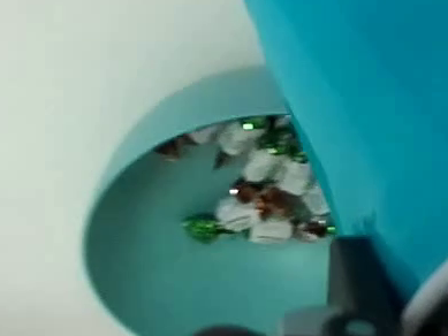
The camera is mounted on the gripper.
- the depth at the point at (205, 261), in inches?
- Roughly 17.7 in
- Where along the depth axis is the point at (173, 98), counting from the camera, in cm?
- Roughly 36.3 cm
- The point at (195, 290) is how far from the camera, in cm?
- Roughly 44.3 cm
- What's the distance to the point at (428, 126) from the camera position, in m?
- Roughly 0.147 m
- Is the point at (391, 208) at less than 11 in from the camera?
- Yes
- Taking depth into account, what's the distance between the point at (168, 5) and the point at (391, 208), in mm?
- Roughly 227 mm
